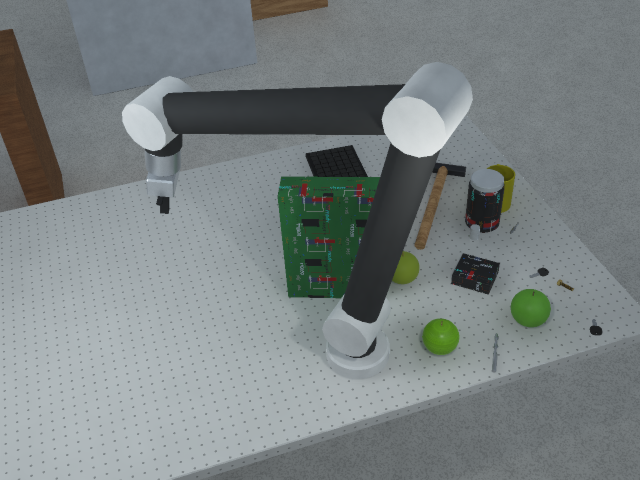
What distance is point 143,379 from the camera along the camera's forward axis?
58.54 inches

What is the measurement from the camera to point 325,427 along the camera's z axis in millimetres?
1384

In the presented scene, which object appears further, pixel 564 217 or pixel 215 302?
pixel 564 217

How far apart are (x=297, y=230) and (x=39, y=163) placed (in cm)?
141.8

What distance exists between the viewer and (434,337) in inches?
57.41

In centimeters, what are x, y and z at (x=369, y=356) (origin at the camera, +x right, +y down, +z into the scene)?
(9.5, 22.4, 145.8)

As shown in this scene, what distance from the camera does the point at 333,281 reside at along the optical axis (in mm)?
1594

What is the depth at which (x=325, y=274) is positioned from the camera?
1.582m

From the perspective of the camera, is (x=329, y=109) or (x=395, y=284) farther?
(x=395, y=284)

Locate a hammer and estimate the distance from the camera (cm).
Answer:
[435,199], 182.6 cm

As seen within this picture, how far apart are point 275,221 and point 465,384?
0.633m

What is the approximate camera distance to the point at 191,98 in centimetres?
128.0

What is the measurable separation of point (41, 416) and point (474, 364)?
0.832 m

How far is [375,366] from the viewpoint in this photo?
1447 millimetres

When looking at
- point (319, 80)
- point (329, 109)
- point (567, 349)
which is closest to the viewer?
point (329, 109)

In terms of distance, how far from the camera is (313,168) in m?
1.961

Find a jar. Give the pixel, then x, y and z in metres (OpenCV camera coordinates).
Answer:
(485, 200), at (0.369, -0.088, 1.694)

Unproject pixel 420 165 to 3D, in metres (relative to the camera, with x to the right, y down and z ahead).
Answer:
(0.145, -0.108, 1.098)

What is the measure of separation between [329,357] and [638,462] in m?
1.096
